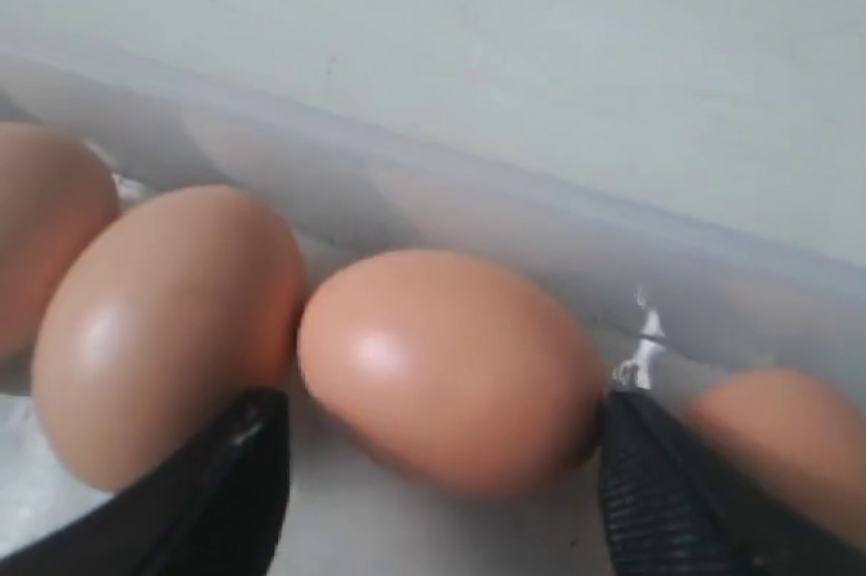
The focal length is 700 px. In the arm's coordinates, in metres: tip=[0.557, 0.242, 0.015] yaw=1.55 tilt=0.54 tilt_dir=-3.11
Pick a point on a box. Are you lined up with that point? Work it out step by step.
Box: pixel (378, 549)
Where the gripper would land: (451, 439)
Offset right in the picture ≈ -0.015 m
Offset up in the picture ≈ -0.025 m
Picture right, in the arm's axes = (cos(yaw), sin(yaw)) = (cos(1.55), sin(1.55)) = (0.021, 1.000)
Picture up, in the arm's axes = (-sin(yaw), cos(yaw)) = (-1.000, 0.021)
Move = offset right · picture right + offset up · picture up = -0.015 · (0.021, 1.000) + (-0.025) · (-1.000, 0.021) = (0.025, -0.016) m
Target = tip + move = (0.557, 0.242) + (0.025, -0.016) = (0.582, 0.226) m
Length of the move = √(0.025² + (-0.016)²) = 0.030 m
Lined up (within 0.02 m)? 0.030 ≥ 0.02, so no
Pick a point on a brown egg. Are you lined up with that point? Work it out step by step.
Brown egg: pixel (176, 314)
Where the gripper would land: (451, 439)
Offset right in the picture ≈ -0.046 m
Offset up in the picture ≈ 0.020 m
Picture right, in the arm's axes = (cos(yaw), sin(yaw)) = (cos(1.55), sin(1.55)) = (0.021, 1.000)
Picture up, in the arm's axes = (-sin(yaw), cos(yaw)) = (-1.000, 0.021)
Move = offset right · picture right + offset up · picture up = -0.046 · (0.021, 1.000) + 0.020 · (-1.000, 0.021) = (-0.021, -0.046) m
Target = tip + move = (0.557, 0.242) + (-0.021, -0.046) = (0.536, 0.196) m
Length of the move = √((-0.021)² + (-0.046)²) = 0.051 m
Lined up (within 0.02 m)? 0.051 ≥ 0.02, so no
